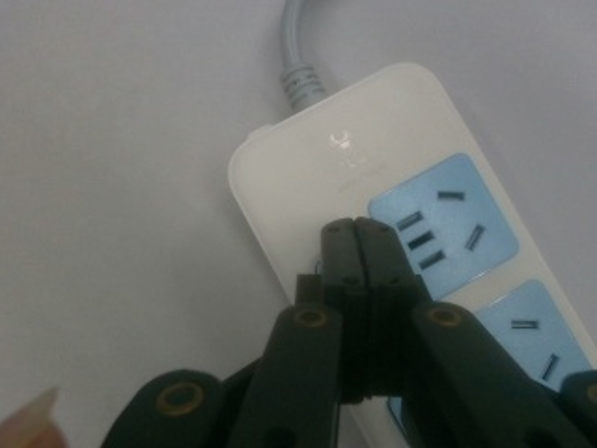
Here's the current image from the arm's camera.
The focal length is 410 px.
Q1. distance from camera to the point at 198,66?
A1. Approximately 0.150 m.

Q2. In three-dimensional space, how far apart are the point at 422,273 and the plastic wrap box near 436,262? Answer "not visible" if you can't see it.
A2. not visible

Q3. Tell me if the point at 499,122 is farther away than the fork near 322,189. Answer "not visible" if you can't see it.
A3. not visible

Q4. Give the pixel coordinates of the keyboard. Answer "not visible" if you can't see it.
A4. not visible

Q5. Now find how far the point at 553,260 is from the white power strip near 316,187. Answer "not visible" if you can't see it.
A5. Approximately 0.094 m.

